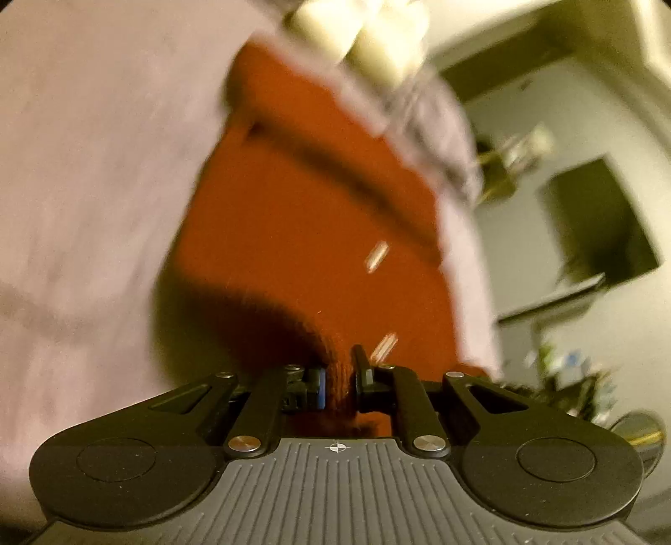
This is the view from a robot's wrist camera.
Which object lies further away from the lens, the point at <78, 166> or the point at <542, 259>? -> the point at <542, 259>
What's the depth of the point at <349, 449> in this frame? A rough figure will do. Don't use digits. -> six centimetres
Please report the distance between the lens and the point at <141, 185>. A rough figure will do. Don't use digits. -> twenty centimetres
